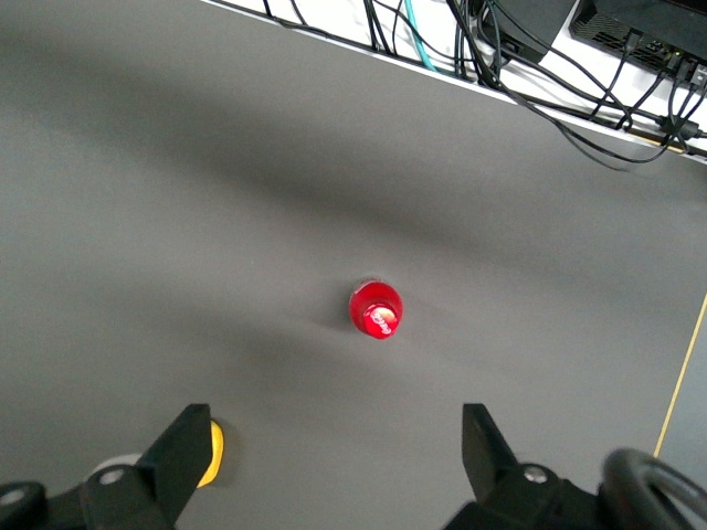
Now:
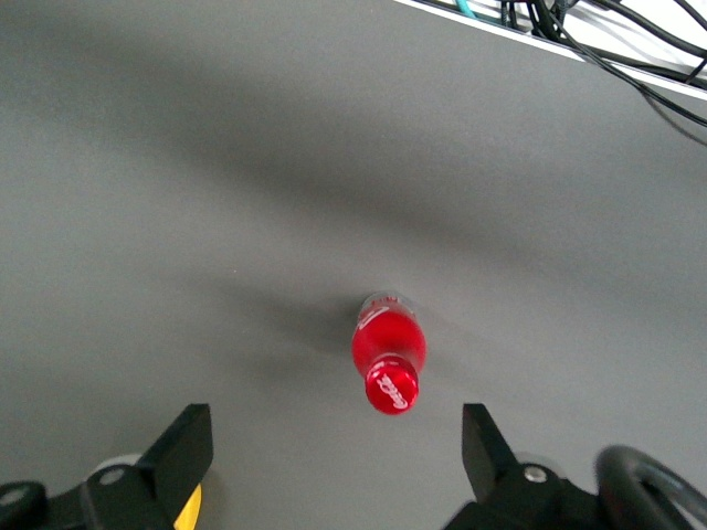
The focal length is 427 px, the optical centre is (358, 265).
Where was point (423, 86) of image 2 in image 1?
[397, 120]
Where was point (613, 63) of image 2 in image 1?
[536, 105]
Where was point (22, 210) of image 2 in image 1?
[76, 215]
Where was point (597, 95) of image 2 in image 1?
[526, 128]
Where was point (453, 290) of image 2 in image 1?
[423, 276]
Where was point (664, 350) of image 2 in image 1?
[584, 320]
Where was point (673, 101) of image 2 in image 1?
[580, 134]
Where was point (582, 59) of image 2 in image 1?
[514, 102]
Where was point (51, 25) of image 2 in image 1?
[107, 71]
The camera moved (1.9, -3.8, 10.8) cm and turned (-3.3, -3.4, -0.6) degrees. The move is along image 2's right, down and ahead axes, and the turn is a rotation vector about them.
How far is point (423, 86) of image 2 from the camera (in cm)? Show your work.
Match in image 1: (397, 120)
Lens distortion: small
With the camera's turn undone = (397, 120) rotated by (3.3, 3.4, 0.6) degrees = (426, 91)
Parallax in y = 91 - 86 = 5 px, too small to triangulate
Depth by eye: about 37.9 cm
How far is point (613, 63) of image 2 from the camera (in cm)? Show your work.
Match in image 1: (536, 105)
Lens distortion: small
With the camera's turn undone = (536, 105) rotated by (3.3, 3.4, 0.6) degrees = (573, 73)
Parallax in x = 573 - 613 = -40 px
Pixels from centre = 573 - 358 = 215 px
Depth = (focal length * move right - pixels from centre * move ahead) / parallax = (427 * 1.9 - 215 * 10.8) / (-40) = (811.3 - 2322) / (-40) = -1510.7 / (-40) = 37.8 cm
